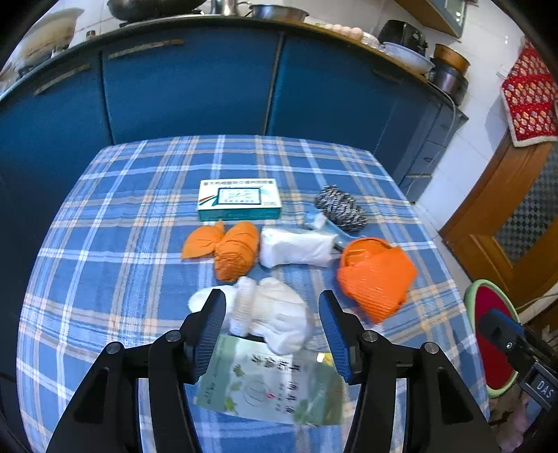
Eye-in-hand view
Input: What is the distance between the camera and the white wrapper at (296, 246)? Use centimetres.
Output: 18.9
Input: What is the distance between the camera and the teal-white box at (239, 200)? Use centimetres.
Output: 22.6
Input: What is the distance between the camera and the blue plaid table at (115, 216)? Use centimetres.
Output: 21.2
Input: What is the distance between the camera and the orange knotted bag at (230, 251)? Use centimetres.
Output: 18.0
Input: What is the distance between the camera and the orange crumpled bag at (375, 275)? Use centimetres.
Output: 17.7
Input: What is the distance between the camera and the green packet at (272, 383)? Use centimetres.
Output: 11.7
